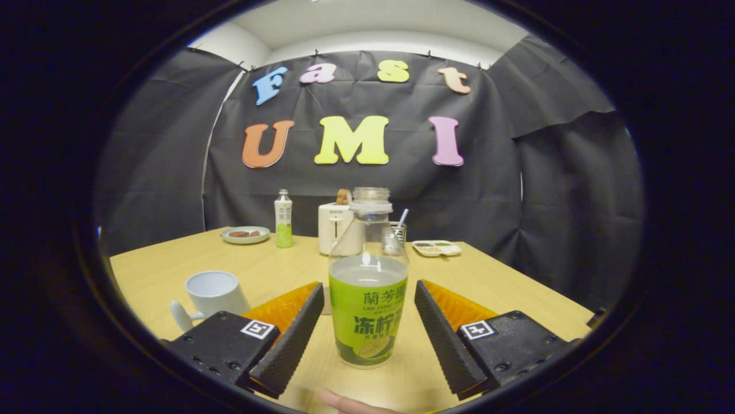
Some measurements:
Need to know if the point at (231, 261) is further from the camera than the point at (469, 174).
No
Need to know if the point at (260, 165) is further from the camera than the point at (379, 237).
Yes
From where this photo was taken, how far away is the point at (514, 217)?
Approximately 29.7 in
